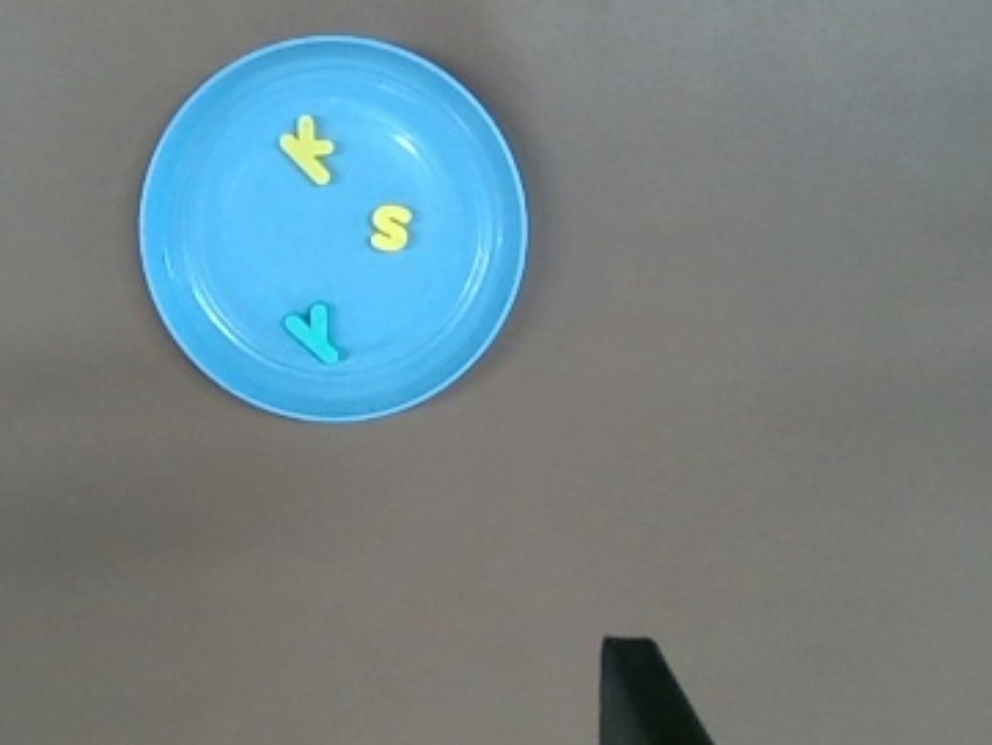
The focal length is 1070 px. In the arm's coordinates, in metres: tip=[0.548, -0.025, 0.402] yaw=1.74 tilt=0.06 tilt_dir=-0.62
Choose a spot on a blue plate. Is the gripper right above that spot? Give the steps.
Blue plate: pixel (328, 303)
Where the gripper would land: (369, 279)
Gap right in the picture ≈ -0.022 m
Gap up in the picture ≈ -0.012 m
Picture right, in the arm's axes = (cos(yaw), sin(yaw)) = (cos(1.74), sin(1.74)) = (-0.168, 0.986)
Picture up, in the arm's axes = (-sin(yaw), cos(yaw)) = (-0.986, -0.168)
Move = gap right × picture right + gap up × picture up = -0.022 × (-0.168, 0.986) + (-0.012) × (-0.986, -0.168) = (0.016, -0.020) m
Target = tip + move = (0.548, -0.025) + (0.016, -0.020) = (0.564, -0.045) m
Distance to move = √(0.016² + (-0.020)²) = 0.026 m
Lined up (within 0.02 m)? 0.026 ≥ 0.02, so no
